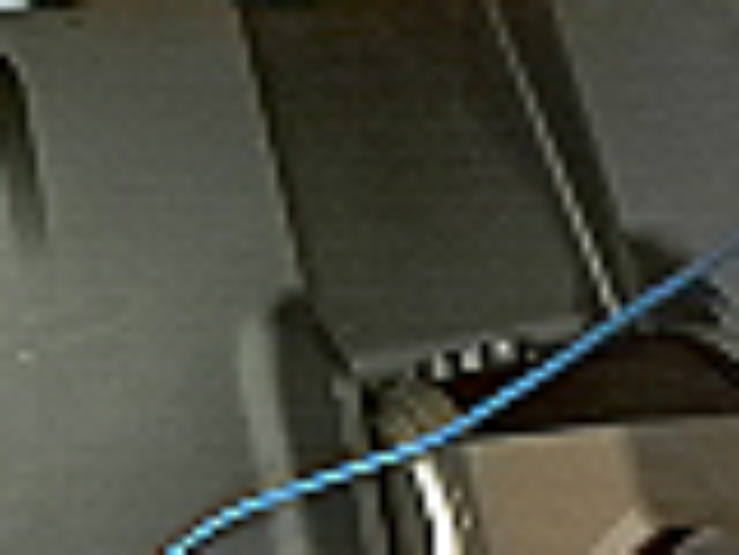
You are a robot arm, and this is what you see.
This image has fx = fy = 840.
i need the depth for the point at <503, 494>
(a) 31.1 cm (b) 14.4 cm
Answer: (a) 31.1 cm
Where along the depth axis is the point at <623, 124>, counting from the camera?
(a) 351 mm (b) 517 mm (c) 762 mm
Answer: (b) 517 mm
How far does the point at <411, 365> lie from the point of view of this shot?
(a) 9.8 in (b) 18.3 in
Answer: (b) 18.3 in
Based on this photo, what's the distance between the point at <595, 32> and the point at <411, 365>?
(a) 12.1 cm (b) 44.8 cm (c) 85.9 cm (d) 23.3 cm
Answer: (d) 23.3 cm
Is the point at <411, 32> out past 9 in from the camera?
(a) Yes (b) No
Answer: (a) Yes
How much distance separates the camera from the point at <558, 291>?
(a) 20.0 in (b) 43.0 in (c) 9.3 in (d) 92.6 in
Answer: (a) 20.0 in
